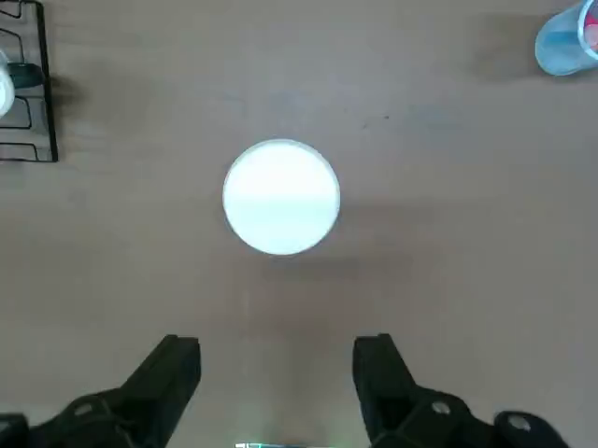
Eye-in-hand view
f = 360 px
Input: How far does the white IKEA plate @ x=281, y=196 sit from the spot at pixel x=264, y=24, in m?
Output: 0.245
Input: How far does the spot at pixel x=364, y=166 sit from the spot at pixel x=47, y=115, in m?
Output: 0.492
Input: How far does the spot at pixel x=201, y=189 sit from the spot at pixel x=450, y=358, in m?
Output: 0.514
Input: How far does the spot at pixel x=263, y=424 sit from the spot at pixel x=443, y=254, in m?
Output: 0.455
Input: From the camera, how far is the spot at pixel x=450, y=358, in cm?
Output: 62.9
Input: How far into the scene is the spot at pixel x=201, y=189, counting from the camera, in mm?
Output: 571
